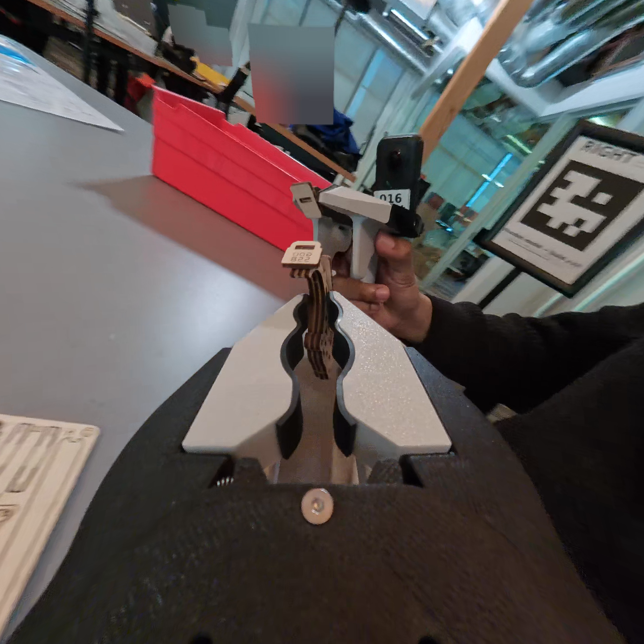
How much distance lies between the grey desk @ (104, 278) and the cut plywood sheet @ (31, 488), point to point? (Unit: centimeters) ~14.9 centimeters
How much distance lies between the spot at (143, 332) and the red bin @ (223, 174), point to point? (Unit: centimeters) ~27.7 centimeters
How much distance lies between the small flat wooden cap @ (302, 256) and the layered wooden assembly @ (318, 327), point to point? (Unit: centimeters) ~4.1 centimeters
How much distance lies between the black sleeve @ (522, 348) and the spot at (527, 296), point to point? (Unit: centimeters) ~276.9 centimeters
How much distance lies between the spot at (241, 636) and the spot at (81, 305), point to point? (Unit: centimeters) ~21.3 centimeters
